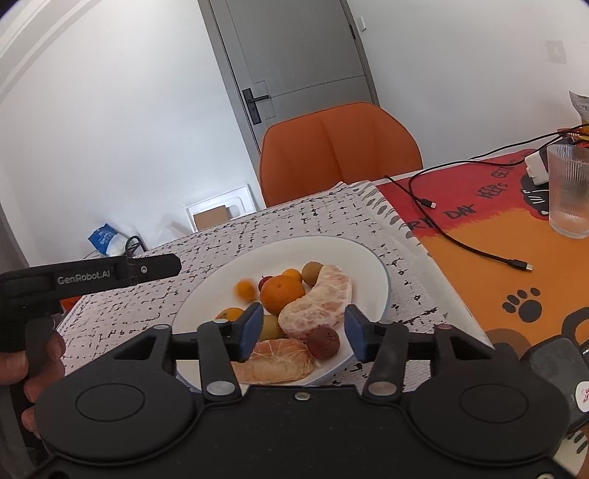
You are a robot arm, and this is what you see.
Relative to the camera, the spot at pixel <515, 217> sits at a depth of twenty-nine centimetres.
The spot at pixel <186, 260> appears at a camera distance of forty-five centimetres.
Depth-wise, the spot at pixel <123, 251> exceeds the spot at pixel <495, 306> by one hundred forty-nine centimetres.
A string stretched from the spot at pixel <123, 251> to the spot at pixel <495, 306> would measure two hundred nine centimetres.
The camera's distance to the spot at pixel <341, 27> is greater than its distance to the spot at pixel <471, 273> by one hundred seven centimetres.
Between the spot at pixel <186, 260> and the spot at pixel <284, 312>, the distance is thirty centimetres.
